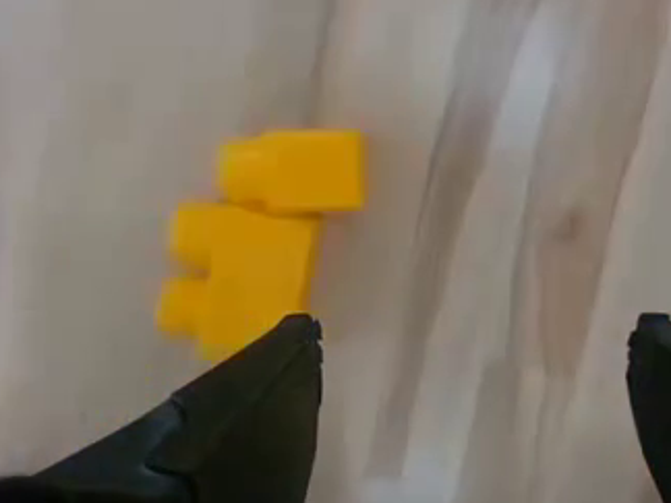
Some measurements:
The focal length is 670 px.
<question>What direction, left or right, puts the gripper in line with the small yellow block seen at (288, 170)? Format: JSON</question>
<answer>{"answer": "left"}</answer>
